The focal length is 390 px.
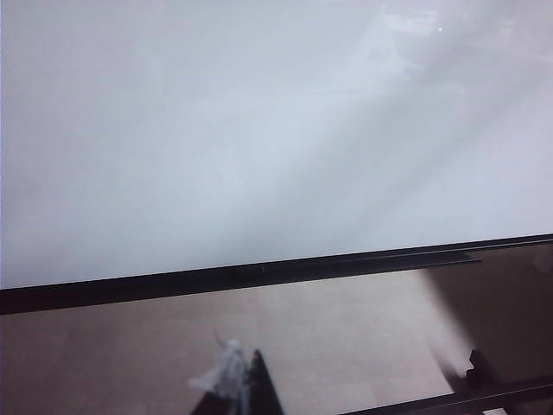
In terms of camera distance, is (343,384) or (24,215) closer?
(24,215)

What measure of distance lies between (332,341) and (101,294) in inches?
37.80

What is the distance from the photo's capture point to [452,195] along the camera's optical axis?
0.473 meters

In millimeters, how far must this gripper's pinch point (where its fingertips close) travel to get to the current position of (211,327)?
1311

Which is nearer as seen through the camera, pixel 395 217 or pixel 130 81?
pixel 130 81

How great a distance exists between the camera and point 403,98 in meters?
0.396

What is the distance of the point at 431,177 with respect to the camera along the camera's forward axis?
455mm

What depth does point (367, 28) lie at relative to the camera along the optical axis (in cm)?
35.0

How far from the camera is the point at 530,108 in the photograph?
16.90 inches

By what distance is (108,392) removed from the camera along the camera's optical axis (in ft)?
3.662

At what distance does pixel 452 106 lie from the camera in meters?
0.412

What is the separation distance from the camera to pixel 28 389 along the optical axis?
3.642 ft

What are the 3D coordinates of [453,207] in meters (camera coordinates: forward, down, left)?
(0.482, -0.002, -0.207)

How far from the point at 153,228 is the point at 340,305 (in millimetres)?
1099

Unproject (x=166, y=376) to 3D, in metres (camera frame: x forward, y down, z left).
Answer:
(1.164, 0.496, 0.347)

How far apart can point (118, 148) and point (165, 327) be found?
42.62 inches

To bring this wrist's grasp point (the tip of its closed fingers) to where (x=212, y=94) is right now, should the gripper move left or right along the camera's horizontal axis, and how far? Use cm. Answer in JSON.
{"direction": "left", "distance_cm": 5.7}

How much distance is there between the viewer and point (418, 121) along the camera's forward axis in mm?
414

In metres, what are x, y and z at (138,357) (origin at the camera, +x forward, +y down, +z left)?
(1.223, 0.462, 0.450)

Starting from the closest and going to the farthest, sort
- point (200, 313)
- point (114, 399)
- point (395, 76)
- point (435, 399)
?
1. point (395, 76)
2. point (435, 399)
3. point (114, 399)
4. point (200, 313)

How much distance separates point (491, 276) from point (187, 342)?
1.173m

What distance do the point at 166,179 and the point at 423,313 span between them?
4.020 ft

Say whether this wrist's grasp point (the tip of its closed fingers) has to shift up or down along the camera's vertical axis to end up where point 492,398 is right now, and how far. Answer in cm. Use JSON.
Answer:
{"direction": "down", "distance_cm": 32.8}

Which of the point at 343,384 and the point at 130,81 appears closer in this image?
the point at 130,81

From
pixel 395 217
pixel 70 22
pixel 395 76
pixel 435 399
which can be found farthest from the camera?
pixel 435 399

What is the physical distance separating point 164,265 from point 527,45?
0.451 m

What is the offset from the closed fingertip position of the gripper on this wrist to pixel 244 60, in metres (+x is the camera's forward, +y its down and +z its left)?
(0.258, -0.171, 0.026)
